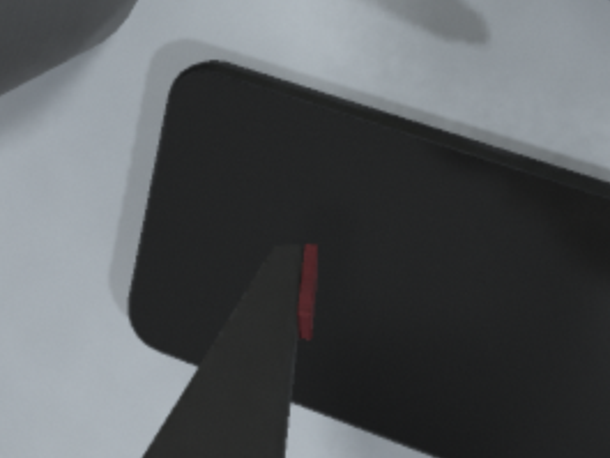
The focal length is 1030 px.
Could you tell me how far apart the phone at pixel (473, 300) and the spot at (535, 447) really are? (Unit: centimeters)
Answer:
3.8 cm
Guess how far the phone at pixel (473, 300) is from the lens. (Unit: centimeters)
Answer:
23.6 cm
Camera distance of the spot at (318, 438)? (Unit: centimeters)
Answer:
27.0 cm
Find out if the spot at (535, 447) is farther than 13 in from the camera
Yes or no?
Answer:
No
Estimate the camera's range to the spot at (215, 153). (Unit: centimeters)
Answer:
24.6 cm
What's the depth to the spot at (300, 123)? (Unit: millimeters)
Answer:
237 mm
